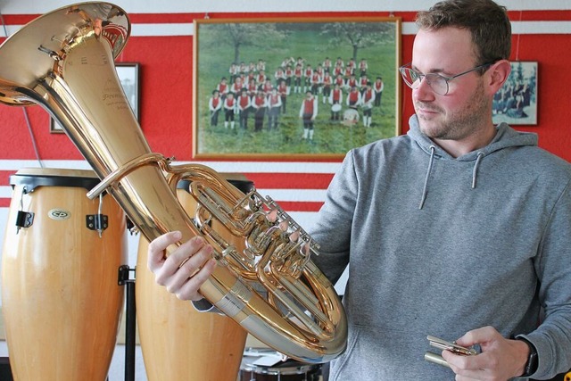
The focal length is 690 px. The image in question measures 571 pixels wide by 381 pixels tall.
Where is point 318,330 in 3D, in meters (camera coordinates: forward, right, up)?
(1.13, 0.06, -0.23)

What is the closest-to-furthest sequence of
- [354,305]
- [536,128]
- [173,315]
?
[354,305] → [173,315] → [536,128]

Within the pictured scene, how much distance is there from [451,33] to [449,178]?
25cm

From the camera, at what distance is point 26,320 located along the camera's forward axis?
218cm

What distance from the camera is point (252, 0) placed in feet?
11.1

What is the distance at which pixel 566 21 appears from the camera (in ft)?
10.7

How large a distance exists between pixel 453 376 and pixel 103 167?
0.69 m

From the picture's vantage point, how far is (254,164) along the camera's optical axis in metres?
3.39

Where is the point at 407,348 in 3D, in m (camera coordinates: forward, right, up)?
(1.19, 0.21, -0.27)

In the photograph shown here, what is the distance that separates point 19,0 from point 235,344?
7.51 feet

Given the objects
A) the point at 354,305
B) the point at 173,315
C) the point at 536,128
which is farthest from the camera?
the point at 536,128

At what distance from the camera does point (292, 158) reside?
3.37m

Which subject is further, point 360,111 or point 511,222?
point 360,111

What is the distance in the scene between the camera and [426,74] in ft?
3.88

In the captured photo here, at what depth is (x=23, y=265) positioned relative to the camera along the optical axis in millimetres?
2176

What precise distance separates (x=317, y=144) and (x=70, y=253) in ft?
4.95

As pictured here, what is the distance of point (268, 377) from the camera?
2246 millimetres

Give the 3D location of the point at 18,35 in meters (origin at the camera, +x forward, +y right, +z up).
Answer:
(1.06, -0.41, 0.24)

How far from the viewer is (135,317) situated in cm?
229

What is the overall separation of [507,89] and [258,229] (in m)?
2.45

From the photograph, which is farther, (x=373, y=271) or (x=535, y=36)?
(x=535, y=36)

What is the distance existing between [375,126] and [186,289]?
8.05 feet

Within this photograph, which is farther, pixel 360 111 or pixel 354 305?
pixel 360 111
